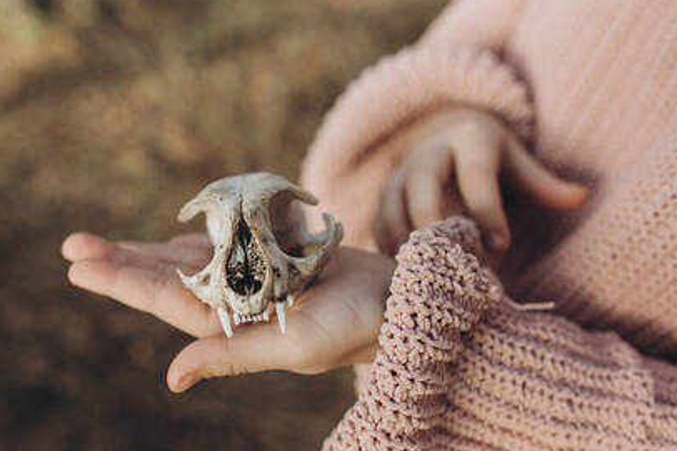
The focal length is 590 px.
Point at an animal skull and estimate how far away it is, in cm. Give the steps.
Pixel: (257, 248)
Opposite edges: (230, 336), (270, 174)
Size in the image = √((270 − 230)² + (336 − 174)²) = 167 px
Actual size ≈ 6.0 cm
Depth = focal length × actual size ÷ size in the image = 590 × 6.0 ÷ 167 = 21.2 cm
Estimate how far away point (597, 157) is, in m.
0.271
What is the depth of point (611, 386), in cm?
21.7
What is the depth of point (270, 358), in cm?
20.4
